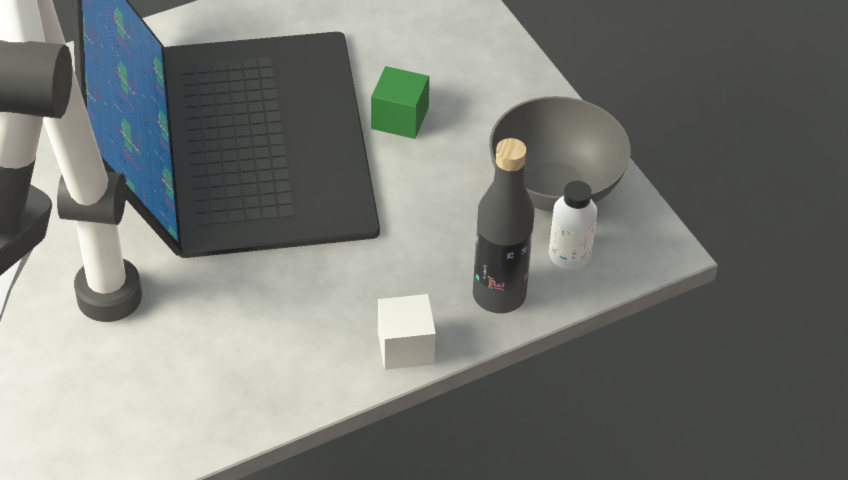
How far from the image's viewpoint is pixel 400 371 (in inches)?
76.90

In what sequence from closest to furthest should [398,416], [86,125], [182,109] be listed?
1. [86,125]
2. [182,109]
3. [398,416]

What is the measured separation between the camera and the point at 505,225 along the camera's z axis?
1.900m

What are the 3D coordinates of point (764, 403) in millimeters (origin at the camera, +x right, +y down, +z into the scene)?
(507, 243, 2713)

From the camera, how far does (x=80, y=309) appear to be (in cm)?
199.1

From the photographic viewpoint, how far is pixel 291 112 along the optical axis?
86.09 inches

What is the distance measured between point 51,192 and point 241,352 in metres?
0.327

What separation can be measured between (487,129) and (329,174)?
0.207 metres

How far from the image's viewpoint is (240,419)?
1908 mm

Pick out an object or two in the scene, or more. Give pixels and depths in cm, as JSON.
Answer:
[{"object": "bowl", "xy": [564, 147], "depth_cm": 215.8}, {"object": "bottle", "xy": [573, 227], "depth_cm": 199.7}]

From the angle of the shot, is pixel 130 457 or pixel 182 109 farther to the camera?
pixel 182 109

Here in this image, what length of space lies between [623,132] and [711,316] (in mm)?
787

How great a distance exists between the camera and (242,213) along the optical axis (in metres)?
2.078

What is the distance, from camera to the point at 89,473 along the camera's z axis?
6.104 ft

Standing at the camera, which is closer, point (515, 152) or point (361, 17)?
point (515, 152)

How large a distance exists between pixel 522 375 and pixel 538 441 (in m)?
0.121

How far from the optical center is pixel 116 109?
6.602 ft

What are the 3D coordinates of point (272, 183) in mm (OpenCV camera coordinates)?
(-175, -65, 2109)
